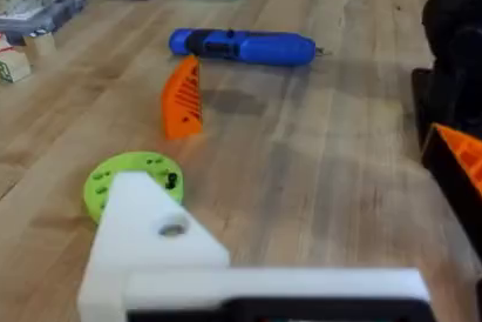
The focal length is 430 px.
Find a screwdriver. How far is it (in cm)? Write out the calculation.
Position in the image: (243, 47)
Opposite edges: (168, 44), (317, 50)
Apparent size = sqrt((317 - 168)^2 + (50 - 44)^2) = 149 px
Actual size ≈ 20.7 cm
Distance = focal length * actual size / apparent size = 430 * 20.7 / 149 = 59.7 cm
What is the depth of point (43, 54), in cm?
62.9
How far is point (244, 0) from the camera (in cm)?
80.8
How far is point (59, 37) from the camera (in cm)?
68.0
